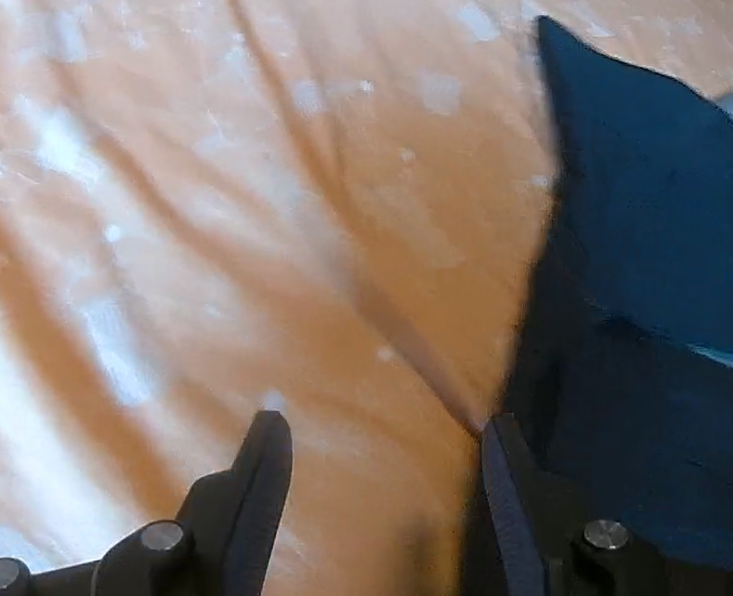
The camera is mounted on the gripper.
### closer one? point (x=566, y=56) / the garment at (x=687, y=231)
garment at (x=687, y=231)

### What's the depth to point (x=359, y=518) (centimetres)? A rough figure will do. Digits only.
17

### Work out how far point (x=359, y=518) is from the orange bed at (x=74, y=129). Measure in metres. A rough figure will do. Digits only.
0.19

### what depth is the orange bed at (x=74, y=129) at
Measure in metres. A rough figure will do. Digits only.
0.21

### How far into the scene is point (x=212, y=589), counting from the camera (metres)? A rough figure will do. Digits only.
0.07

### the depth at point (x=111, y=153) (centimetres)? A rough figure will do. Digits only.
21

